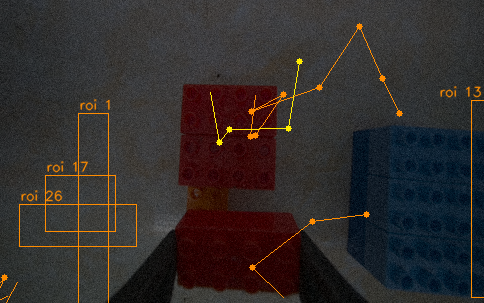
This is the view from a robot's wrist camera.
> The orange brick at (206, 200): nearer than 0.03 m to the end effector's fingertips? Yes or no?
No.
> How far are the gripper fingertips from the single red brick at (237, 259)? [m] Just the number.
0.014
